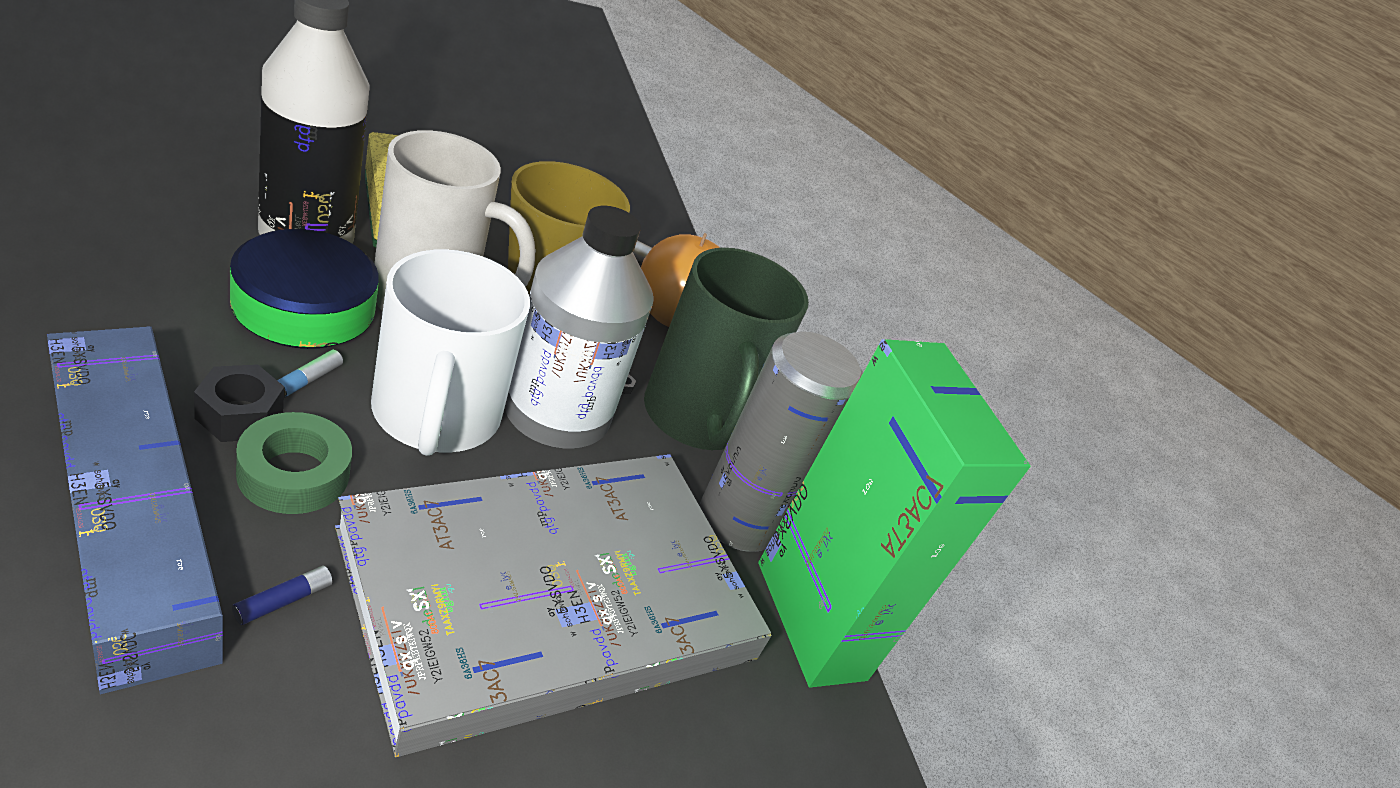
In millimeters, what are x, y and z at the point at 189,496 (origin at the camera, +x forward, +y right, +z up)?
(438, -234, -47)

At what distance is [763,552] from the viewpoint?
578 mm

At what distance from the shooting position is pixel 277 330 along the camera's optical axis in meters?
0.568

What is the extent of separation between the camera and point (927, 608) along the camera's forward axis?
154.5 cm

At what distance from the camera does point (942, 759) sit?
52.60 inches

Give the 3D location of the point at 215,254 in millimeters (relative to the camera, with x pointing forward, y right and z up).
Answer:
(623, -315, 91)

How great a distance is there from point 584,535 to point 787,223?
1961 millimetres

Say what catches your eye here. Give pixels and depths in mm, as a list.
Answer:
- book (538, 595): 475 mm
- bottle (312, 125): 587 mm

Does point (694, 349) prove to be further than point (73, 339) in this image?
Yes

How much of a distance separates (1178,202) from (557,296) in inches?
92.05

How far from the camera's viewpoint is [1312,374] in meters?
2.323

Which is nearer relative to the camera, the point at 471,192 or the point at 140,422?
the point at 140,422

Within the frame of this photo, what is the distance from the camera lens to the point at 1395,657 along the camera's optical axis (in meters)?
1.839

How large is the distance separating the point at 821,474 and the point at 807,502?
2.1 cm

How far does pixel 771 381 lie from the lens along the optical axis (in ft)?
1.651

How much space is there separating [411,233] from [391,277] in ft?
0.255

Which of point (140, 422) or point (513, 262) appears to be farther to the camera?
point (513, 262)

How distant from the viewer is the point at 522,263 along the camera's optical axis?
2.009 feet
